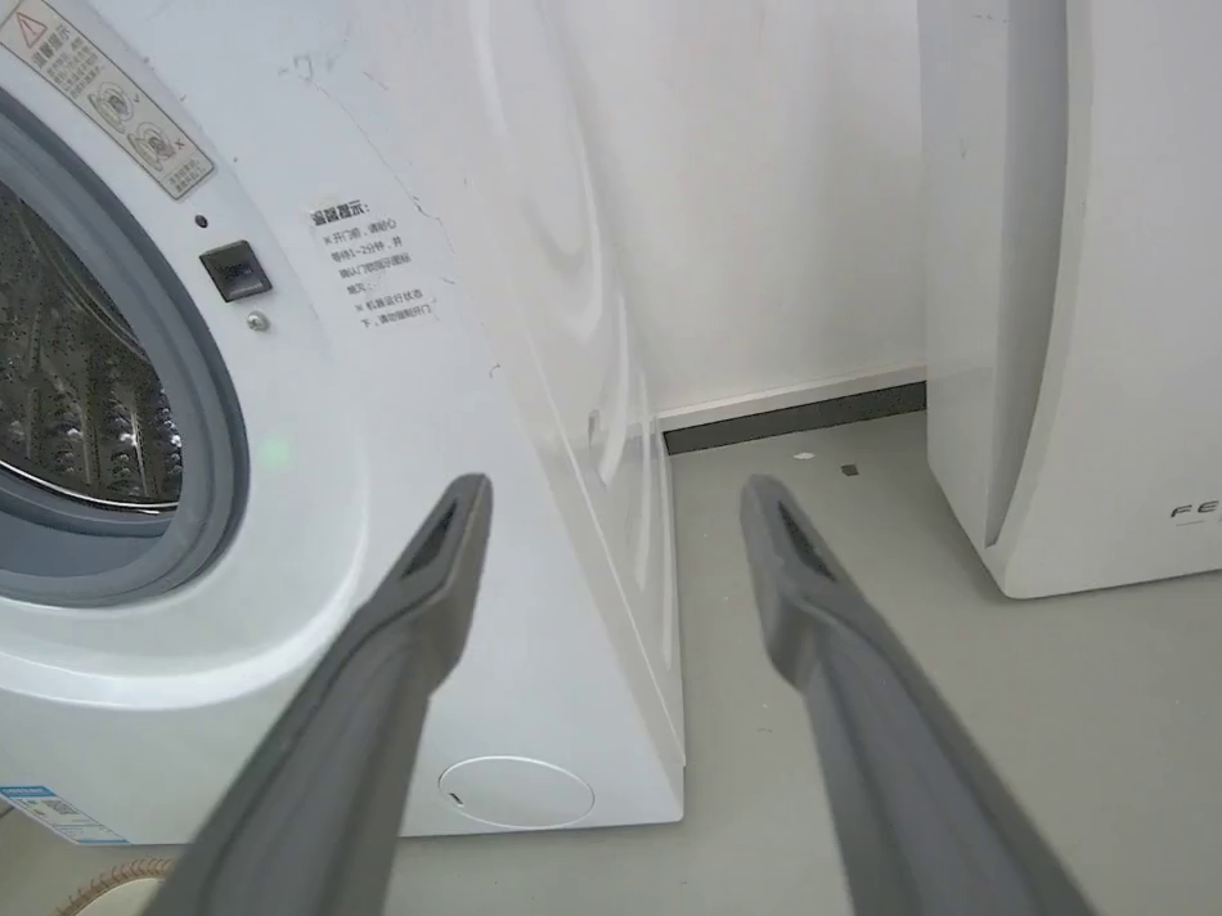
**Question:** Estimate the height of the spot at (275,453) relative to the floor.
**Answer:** 15.6 in

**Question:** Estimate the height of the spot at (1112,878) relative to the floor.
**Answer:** 0.0 in

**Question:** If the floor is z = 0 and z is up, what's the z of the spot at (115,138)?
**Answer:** 21.4 in

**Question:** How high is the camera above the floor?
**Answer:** 20.7 in

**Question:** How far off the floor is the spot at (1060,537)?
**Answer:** 3.6 in

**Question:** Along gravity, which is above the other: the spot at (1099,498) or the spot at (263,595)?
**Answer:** The spot at (263,595)

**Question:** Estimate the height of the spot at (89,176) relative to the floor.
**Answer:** 21.1 in

